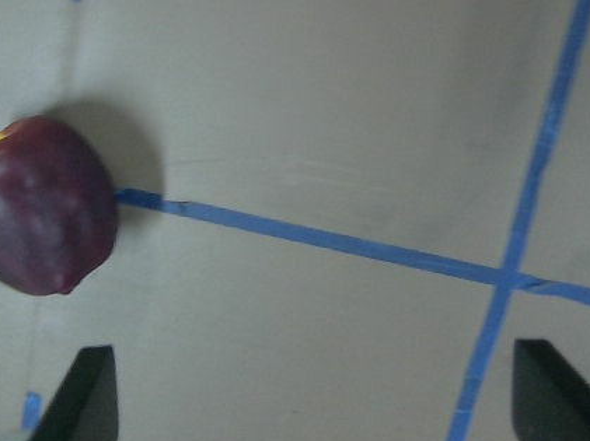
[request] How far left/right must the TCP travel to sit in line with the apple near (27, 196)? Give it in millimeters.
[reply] 120 millimeters left
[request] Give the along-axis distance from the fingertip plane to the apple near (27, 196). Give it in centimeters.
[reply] about 13.6 centimeters
